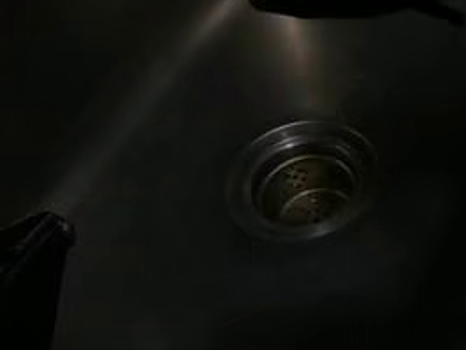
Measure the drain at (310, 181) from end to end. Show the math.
Real size ≈ 10.3 cm
Opposite edges: (229, 181), (371, 181)
Size in the image = 371 - 229 = 142 px
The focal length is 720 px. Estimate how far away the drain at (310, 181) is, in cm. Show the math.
Depth = focal length × real size / size in the image = 720 × 10.3 / 142 = 52.2 cm
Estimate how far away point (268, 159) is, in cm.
53.5
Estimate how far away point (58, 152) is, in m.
0.533
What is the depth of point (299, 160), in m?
0.529
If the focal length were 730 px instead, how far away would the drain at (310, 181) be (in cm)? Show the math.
Depth = focal length × real size / size in the image = 730 × 10.3 / 142 = 53.0 cm
